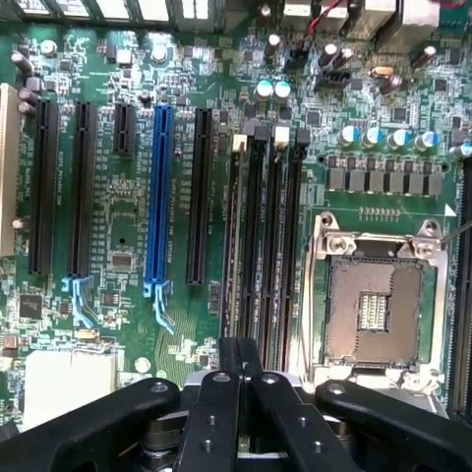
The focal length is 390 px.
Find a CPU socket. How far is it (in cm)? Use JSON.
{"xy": [375, 306], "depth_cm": 20.5}
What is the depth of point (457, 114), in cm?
20.4
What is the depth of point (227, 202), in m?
0.203
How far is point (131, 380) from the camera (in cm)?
20.7
